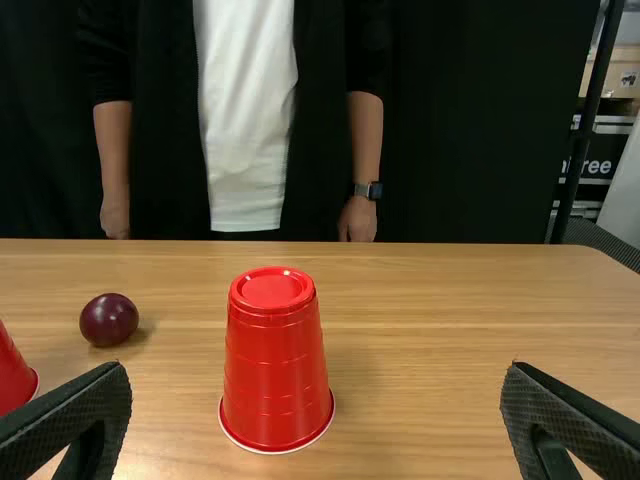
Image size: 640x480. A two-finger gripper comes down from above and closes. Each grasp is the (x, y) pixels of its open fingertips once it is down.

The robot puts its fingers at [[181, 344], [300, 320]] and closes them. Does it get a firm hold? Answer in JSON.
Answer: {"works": false, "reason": "finger_hits_object"}

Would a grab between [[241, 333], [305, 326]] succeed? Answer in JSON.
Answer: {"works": false, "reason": "too_narrow"}

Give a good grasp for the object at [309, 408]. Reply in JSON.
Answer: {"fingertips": [[211, 334], [334, 326]]}

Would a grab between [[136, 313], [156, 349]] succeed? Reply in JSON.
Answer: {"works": false, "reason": "slips"}

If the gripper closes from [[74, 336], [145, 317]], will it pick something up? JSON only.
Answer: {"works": true}

